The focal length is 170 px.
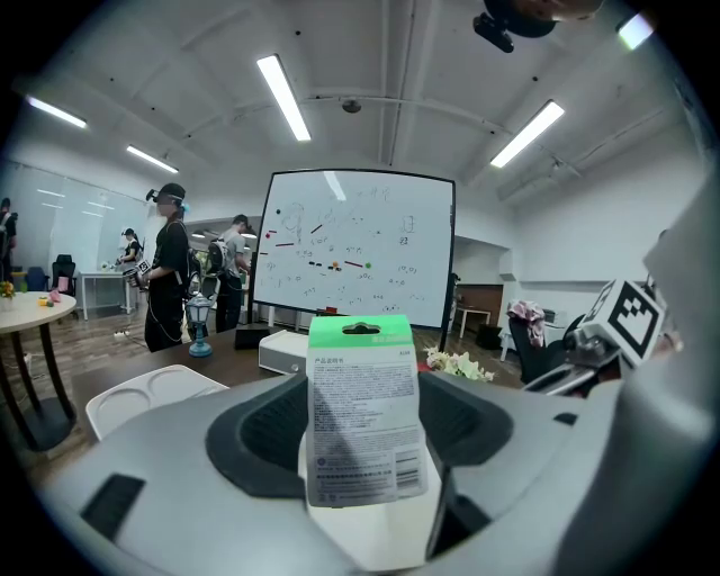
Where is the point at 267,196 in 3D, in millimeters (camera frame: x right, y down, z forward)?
(-658, -643, 984)

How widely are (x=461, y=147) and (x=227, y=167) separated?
5010 millimetres

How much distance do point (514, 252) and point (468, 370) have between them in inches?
141.11

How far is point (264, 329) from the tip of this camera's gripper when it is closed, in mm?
784

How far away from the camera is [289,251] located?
972 millimetres

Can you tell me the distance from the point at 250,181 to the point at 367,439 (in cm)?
440.9

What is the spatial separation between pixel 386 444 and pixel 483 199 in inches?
160.04

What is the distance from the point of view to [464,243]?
354.6 centimetres

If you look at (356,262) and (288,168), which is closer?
(356,262)

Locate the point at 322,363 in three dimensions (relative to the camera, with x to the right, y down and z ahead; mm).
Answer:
(-24, 44, 95)

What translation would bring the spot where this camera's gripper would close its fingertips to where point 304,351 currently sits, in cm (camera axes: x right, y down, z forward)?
(-17.0, 11.7, 32.7)

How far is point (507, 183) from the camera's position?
7.866ft

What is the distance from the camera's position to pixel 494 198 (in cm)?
272.8

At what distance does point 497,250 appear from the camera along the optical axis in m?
3.024

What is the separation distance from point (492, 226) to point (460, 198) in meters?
0.838

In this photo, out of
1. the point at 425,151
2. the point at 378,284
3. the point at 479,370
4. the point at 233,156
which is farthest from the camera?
the point at 233,156

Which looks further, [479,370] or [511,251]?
[511,251]

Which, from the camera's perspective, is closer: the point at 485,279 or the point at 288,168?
the point at 288,168

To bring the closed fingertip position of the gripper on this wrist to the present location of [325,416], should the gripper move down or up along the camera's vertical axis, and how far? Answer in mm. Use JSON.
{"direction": "down", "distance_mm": 20}

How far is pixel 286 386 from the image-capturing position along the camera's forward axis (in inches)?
2.78

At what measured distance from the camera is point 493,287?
3180mm

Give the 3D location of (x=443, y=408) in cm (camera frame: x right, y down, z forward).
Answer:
(3.8, 5.6, 6.6)

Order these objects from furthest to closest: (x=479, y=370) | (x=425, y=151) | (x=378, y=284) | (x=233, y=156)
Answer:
(x=233, y=156)
(x=425, y=151)
(x=378, y=284)
(x=479, y=370)

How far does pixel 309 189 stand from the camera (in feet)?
3.125

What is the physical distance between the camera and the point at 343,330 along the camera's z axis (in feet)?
0.340

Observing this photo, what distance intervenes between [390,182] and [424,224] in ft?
1.065

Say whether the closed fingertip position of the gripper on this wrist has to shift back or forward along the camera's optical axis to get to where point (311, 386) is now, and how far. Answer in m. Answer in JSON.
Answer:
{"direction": "back", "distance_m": 0.021}
